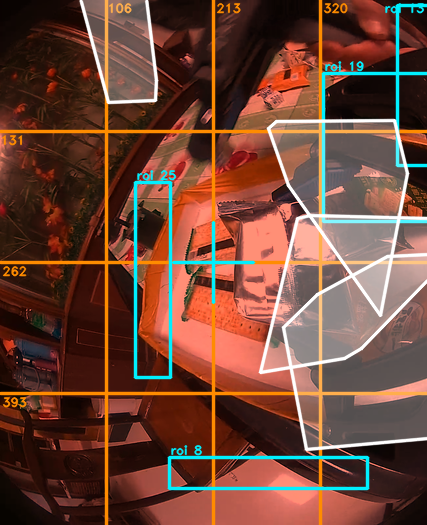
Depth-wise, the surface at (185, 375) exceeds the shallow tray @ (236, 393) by 96mm.
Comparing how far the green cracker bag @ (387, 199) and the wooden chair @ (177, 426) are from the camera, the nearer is the green cracker bag.
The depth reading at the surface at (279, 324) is 102mm.
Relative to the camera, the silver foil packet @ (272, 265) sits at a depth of 105mm.
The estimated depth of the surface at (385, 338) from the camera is 88mm.
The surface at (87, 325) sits 1096mm from the camera.
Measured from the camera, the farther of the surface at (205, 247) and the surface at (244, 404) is the surface at (205, 247).
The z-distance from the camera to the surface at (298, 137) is 211mm.
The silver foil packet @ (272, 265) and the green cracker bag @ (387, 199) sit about 93mm from each other.
